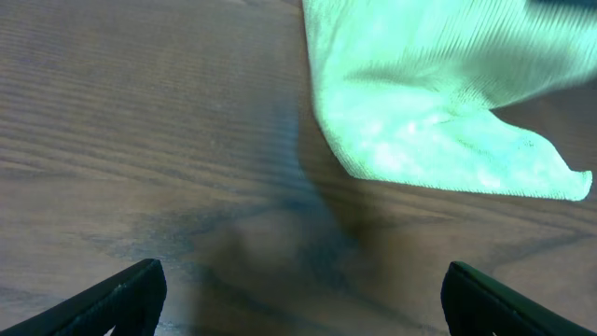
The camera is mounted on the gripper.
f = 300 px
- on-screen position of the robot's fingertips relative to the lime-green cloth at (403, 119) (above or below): below
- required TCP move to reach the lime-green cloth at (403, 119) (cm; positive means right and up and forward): (+7.8, +0.5, +15.0)
